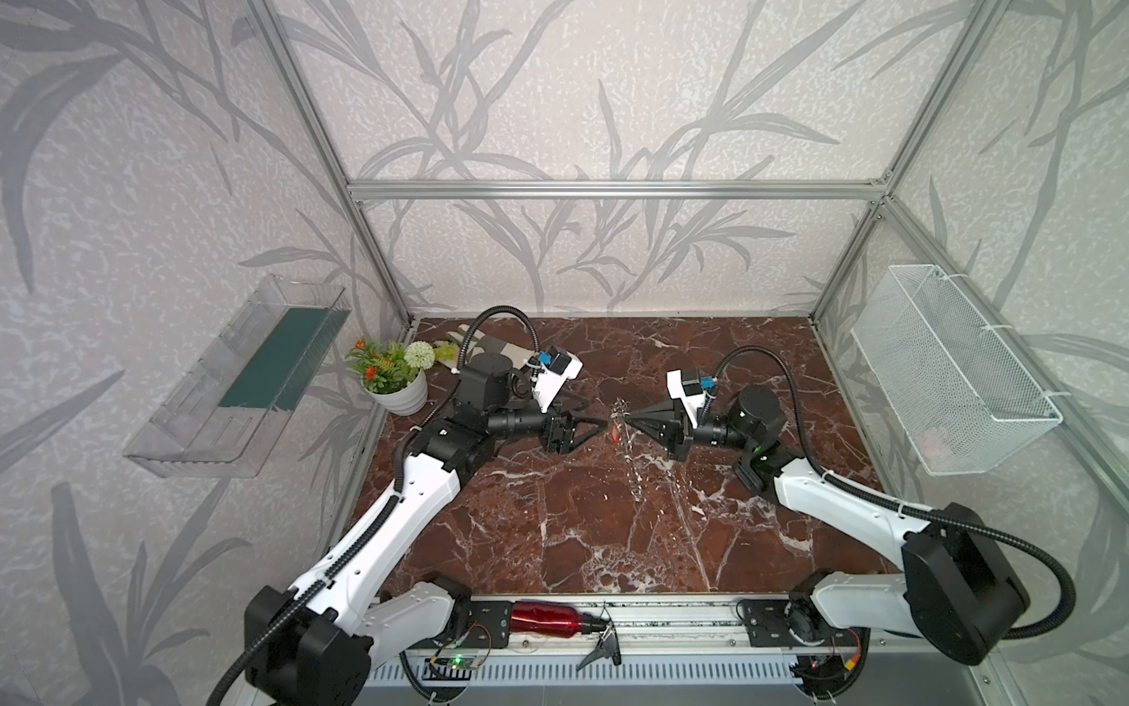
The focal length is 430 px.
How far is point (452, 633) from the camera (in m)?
0.68
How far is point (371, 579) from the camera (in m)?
0.43
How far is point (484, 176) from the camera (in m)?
0.97
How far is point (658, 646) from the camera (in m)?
0.74
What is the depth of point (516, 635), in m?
0.74
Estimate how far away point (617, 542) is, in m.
0.85
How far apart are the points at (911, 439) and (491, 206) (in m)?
0.98
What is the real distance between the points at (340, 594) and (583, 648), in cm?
48.3
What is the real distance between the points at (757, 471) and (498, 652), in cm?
53.0
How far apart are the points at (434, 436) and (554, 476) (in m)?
0.44
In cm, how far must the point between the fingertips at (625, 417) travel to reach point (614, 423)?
2.2
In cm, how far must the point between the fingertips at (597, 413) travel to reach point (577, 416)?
8.3
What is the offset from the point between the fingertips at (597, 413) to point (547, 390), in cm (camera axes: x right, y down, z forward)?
-7.3, -4.3, -7.2
